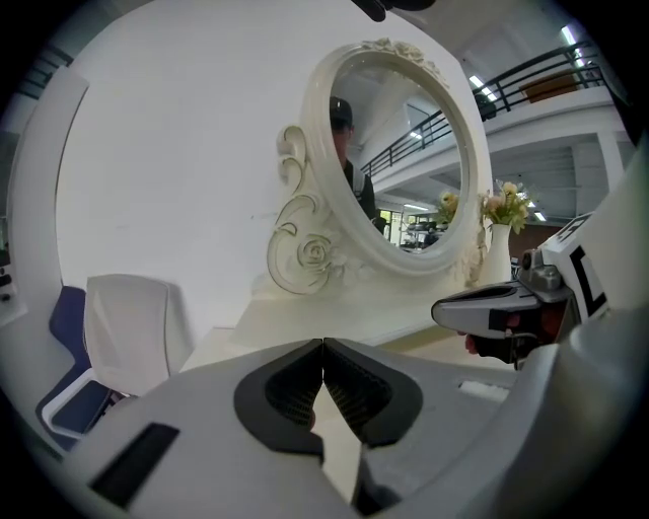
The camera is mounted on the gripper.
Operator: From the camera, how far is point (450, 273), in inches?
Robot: 13.7 inches.
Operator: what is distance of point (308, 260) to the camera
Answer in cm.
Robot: 25.7 centimetres.
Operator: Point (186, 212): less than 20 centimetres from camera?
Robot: No.
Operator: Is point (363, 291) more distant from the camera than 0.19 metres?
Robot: Yes.
